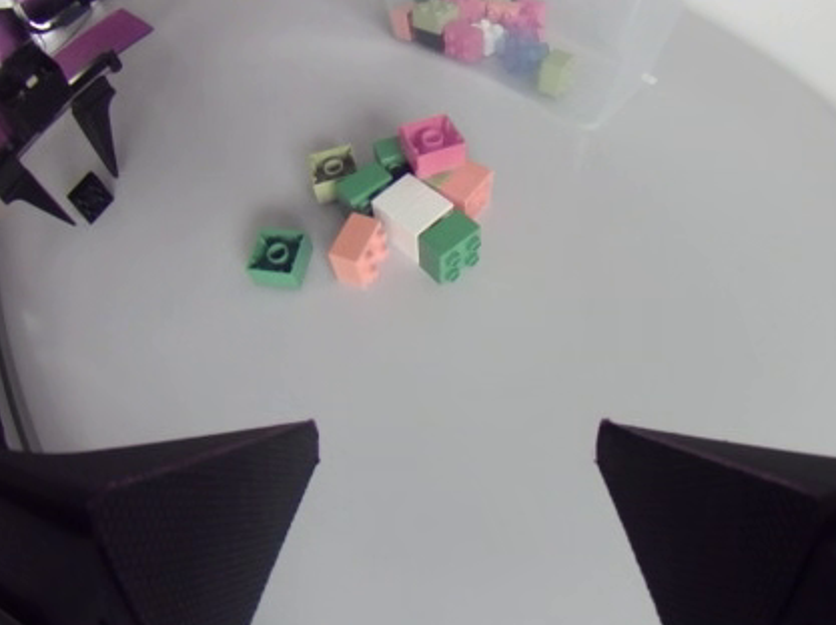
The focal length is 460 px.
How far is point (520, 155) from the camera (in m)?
0.327
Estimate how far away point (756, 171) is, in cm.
34.5
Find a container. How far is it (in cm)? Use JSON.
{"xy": [582, 27], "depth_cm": 26.3}
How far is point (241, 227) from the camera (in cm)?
28.9
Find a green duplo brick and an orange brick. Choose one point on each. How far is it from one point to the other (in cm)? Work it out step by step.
Green duplo brick: pixel (357, 187), depth ≈ 26.7 cm
Orange brick: pixel (357, 251), depth ≈ 24.7 cm
Difference in the image plane ≈ 4.4 cm
Depth difference = 26.7 − 24.7 = 2.0 cm
Total distance = √(difference in the image plane² + depth difference²) = √(4.4² + 2.0²) = 4.8 cm
